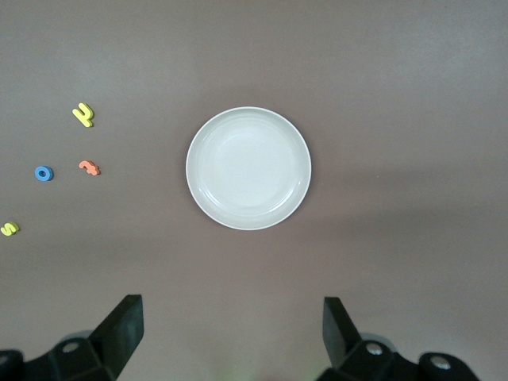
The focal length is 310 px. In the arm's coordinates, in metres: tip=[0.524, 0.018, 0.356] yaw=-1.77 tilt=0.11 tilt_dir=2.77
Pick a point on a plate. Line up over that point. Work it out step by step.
Plate: at (248, 168)
Where the gripper would land: (251, 180)
Error right in the image ≈ -0.004 m
Error up in the image ≈ 0.019 m
Image right, in the arm's axes = (cos(yaw), sin(yaw)) = (cos(-1.77), sin(-1.77)) = (-0.198, -0.980)
Image up, in the arm's axes = (-sin(yaw), cos(yaw)) = (0.980, -0.198)
Move = error right × image right + error up × image up = -0.004 × (-0.198, -0.980) + 0.019 × (0.980, -0.198) = (0.019, 0.000) m
Target = tip + move = (0.524, 0.018) + (0.019, 0.000) = (0.543, 0.018) m
Length of the move = √(0.019² + 0.000²) = 0.019 m
Lined up before the move (within 0.02 m)? 0.019 < 0.02, so yes
